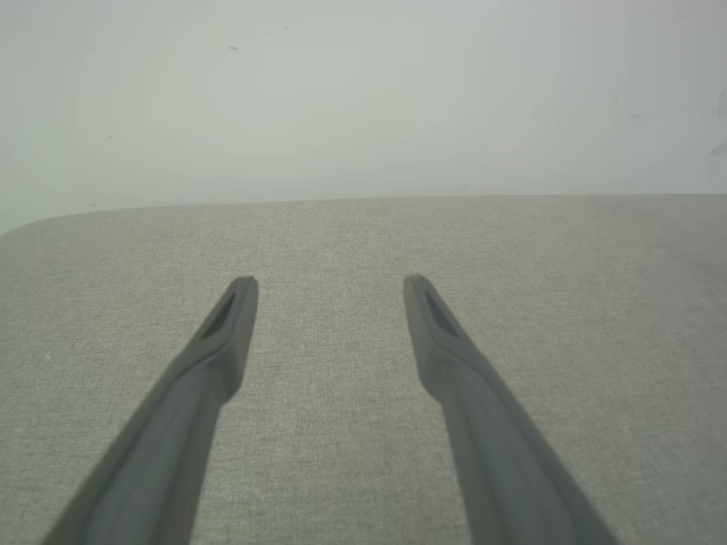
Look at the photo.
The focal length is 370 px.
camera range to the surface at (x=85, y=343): 0.246 metres
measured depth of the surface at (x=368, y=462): 0.189 metres
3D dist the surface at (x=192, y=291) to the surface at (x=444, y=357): 0.265 metres
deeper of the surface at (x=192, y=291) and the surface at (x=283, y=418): The surface at (x=192, y=291)
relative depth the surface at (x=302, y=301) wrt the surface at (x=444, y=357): 0.208 metres
